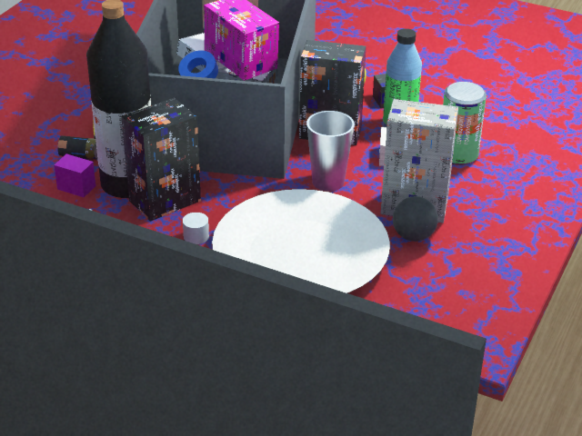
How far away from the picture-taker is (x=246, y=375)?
54.63 inches

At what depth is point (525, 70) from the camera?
2143 millimetres

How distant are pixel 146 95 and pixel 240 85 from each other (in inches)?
5.60

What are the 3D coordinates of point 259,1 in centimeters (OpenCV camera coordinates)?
(-5.6, -38.8, 209.8)

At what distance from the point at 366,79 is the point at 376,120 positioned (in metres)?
0.136

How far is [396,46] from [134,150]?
46.9 cm

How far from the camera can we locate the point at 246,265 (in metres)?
1.301

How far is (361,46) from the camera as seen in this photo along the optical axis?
1.887 meters

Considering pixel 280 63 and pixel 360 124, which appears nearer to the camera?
pixel 360 124

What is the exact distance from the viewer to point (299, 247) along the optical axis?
1.721 m

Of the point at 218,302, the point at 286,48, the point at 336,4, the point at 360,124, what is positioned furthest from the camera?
the point at 336,4

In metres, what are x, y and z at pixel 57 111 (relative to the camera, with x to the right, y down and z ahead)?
(-0.401, -0.184, 2.016)

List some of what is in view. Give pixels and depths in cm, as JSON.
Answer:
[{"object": "box", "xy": [162, 158], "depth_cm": 172.2}]

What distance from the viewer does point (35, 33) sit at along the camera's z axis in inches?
87.99

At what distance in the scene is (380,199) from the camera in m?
1.824

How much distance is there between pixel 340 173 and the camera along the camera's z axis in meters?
1.823

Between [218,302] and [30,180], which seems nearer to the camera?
[218,302]

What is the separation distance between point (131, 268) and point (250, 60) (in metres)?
0.586
